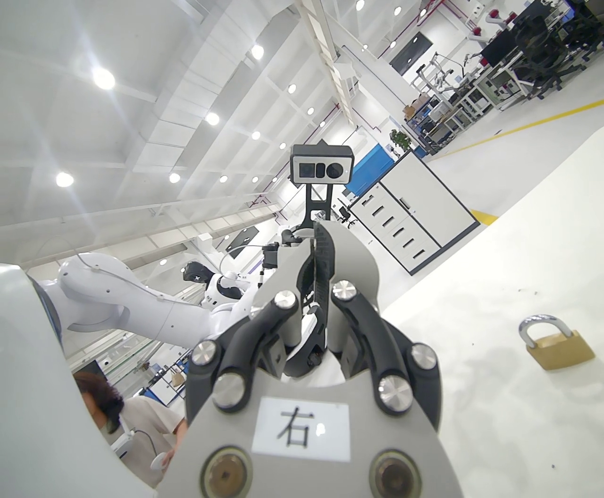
For this image, determine the depth of point (137, 137). I need it in mm. Just the number.
3374
I'd like the distance from the camera to point (513, 41). I need it in mm. Just the number.
3172
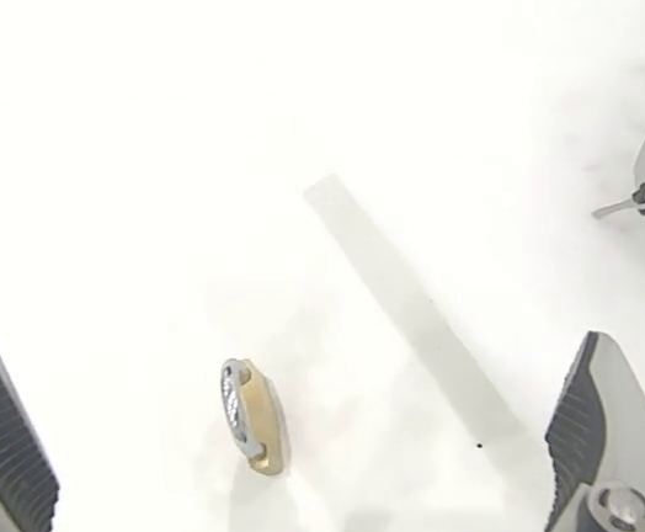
For this image, determine the depth of point (193, 20). I need it in mm. Just the number.
360
I'd like the distance from the camera to the small brass lock near (254, 432). I need it in mm. Just the number.
207
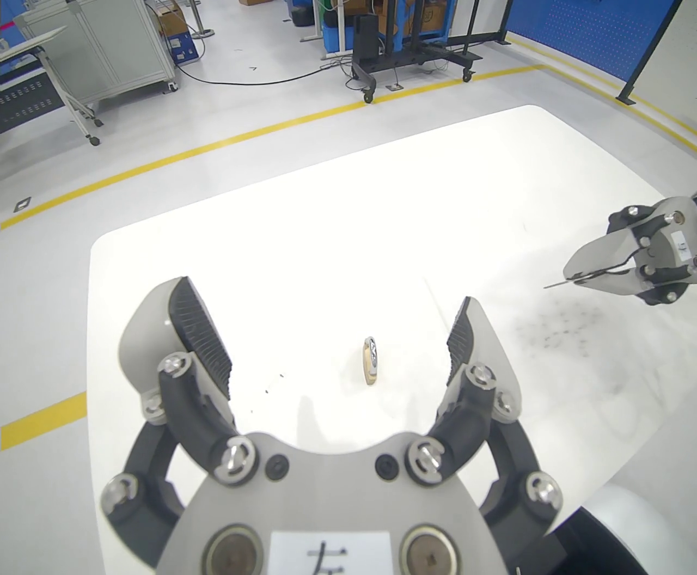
For this image, determine the depth of the thin metal key near (557, 284). I need it in mm. Just the number.
340
I'd like the distance from the camera to the padlock near (372, 360). I need it in mm. Just the number.
251
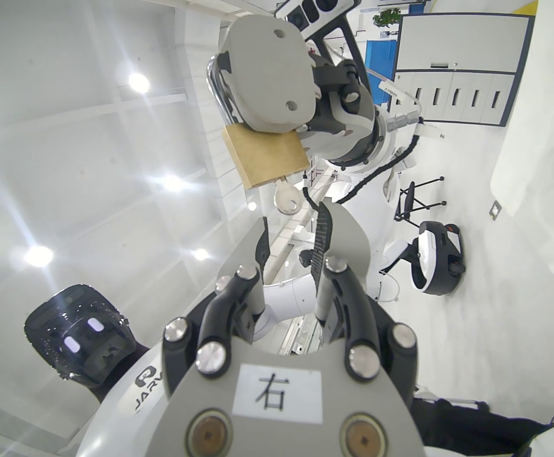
For this image, determine the depth of the lock near (264, 156). I need it in mm. Just the number.
114
I'd like the distance from the camera to point (454, 56). I need it in mm. Just the number.
1379
